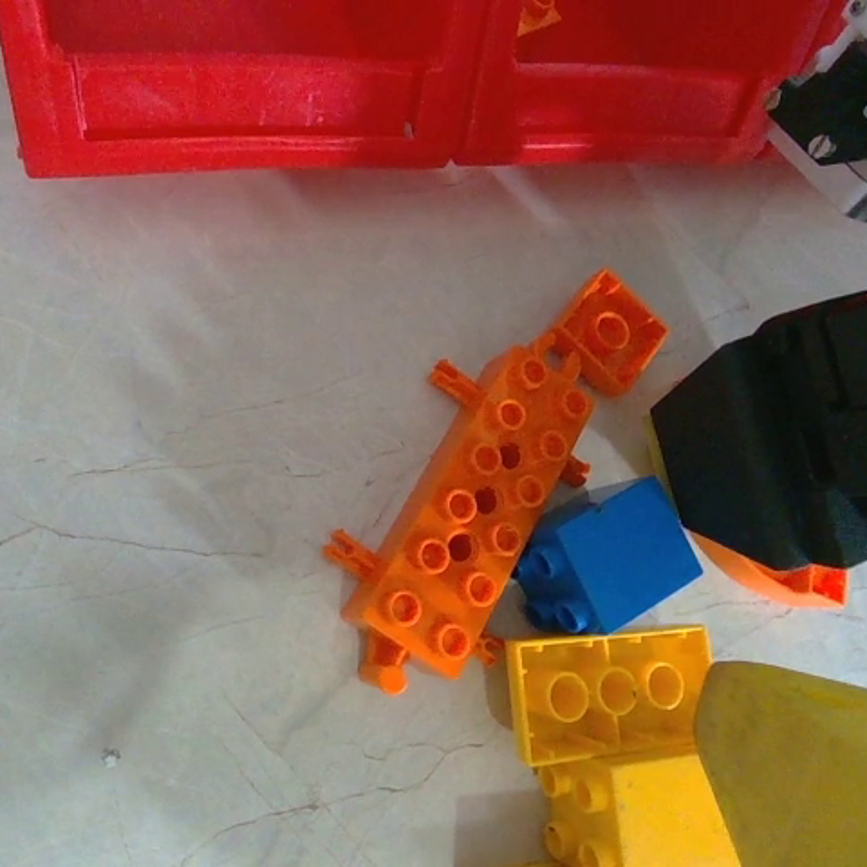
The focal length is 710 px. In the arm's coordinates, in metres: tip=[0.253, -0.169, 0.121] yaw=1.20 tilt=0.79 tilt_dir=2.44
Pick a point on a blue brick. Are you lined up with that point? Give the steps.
Blue brick: at (607, 555)
Going straight down, the gripper lands at: (217, 672)
Gap right in the image ≈ 0.100 m
Gap up in the image ≈ 0.029 m
Image right, in the arm's axes = (cos(yaw), sin(yaw)) = (cos(1.20), sin(1.20)) = (0.362, 0.932)
Image up, in the arm's axes = (-sin(yaw), cos(yaw)) = (-0.932, 0.362)
Move = gap right · image right + gap up · image up = 0.100 · (0.362, 0.932) + 0.029 · (-0.932, 0.362) = (0.009, 0.104) m
Target = tip + move = (0.253, -0.169) + (0.009, 0.104) = (0.262, -0.065) m
Length of the move = √(0.009² + 0.104²) = 0.104 m
Lined up (within 0.02 m)? 0.104 ≥ 0.02, so no
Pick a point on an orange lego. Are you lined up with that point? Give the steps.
Orange lego: at (607, 326)
Going straight down, the gripper lands at: (217, 672)
Gap right in the image ≈ 0.124 m
Gap up in the image ≈ 0.109 m
Image right, in the arm's axes = (cos(yaw), sin(yaw)) = (cos(1.20), sin(1.20)) = (0.362, 0.932)
Image up, in the arm's axes = (-sin(yaw), cos(yaw)) = (-0.932, 0.362)
Move = gap right · image right + gap up · image up = 0.124 · (0.362, 0.932) + 0.109 · (-0.932, 0.362) = (-0.057, 0.155) m
Target = tip + move = (0.253, -0.169) + (-0.057, 0.155) = (0.196, -0.014) m
Length of the move = √((-0.057)² + 0.155²) = 0.165 m
Lined up (within 0.02 m)? 0.165 ≥ 0.02, so no
